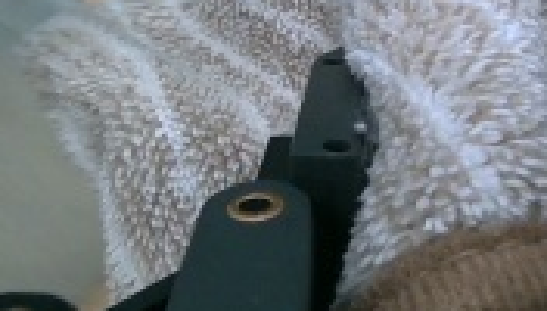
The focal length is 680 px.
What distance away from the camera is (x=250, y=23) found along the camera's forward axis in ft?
0.439

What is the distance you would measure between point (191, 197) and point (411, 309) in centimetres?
5.4

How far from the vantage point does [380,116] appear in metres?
0.085

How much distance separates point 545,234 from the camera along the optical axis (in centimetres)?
6.8

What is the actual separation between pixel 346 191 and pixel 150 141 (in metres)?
0.050

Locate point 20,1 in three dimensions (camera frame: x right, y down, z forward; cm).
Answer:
(-9.5, -5.9, 27.0)

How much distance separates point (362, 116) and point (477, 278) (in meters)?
0.030

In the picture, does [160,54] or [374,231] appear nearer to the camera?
[374,231]

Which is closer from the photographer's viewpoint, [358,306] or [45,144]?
[358,306]

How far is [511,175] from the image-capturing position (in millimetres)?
71

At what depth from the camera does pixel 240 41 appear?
13.3cm

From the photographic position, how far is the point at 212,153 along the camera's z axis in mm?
117

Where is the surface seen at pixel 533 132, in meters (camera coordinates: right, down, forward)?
(0.030, -0.003, 0.076)

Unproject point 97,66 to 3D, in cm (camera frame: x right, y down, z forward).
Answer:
(-3.1, -1.7, 12.9)

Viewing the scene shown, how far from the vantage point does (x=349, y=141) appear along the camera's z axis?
0.082 m

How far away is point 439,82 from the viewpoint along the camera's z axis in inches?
3.25

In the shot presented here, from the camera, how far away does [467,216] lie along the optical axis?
0.227 ft

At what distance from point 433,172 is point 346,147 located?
12mm

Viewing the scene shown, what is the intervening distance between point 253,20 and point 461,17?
5.5 centimetres

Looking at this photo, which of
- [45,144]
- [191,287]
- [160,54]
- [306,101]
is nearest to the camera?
[191,287]

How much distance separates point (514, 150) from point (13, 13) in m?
0.234

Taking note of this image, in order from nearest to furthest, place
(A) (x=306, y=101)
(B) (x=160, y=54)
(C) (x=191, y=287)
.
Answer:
1. (C) (x=191, y=287)
2. (A) (x=306, y=101)
3. (B) (x=160, y=54)
